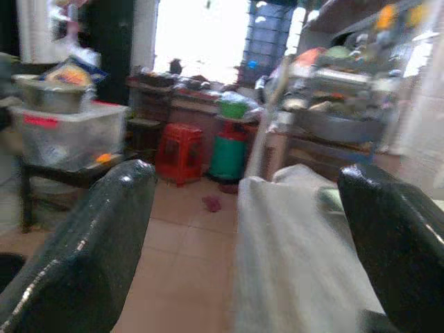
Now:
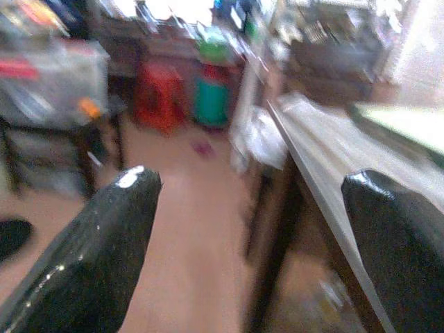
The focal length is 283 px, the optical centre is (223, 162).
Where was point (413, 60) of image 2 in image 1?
[420, 134]
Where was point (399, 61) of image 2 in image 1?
[407, 133]
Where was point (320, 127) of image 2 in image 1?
[278, 197]
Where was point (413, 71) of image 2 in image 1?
[421, 144]
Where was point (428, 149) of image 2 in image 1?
hidden
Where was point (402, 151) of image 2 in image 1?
[345, 230]
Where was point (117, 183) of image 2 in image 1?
on the gripper
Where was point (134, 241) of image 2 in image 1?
on the gripper
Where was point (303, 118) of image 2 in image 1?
[268, 187]
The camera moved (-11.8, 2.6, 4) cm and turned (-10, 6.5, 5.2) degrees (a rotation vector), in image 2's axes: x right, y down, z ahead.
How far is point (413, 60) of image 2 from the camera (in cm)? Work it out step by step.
Match in image 1: (420, 134)
Lens distortion: small
Corrected for the turn = (420, 134) rotated by (10, -6.5, -5.2) degrees = (376, 70)
Disparity in x = 376 - 413 = -37 px
Pixels from centre = 376 - 223 = 153 px
Depth = (focal length * move right - pixels from centre * move ahead) / disparity = (283 * (-11.8) - 153 * 4) / (-37) = (-3339.4 - 612) / (-37) = -3951.4 / (-37) = 106.8 cm
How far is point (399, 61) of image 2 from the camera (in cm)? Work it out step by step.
Match in image 1: (407, 133)
Lens distortion: small
Corrected for the turn = (407, 133) rotated by (10, -6.5, -5.2) degrees = (365, 70)
Disparity in x = 365 - 399 = -34 px
Pixels from centre = 365 - 223 = 142 px
Depth = (focal length * move right - pixels from centre * move ahead) / disparity = (283 * (-11.8) - 142 * 4) / (-34) = (-3339.4 - 568) / (-34) = -3907.4 / (-34) = 114.9 cm
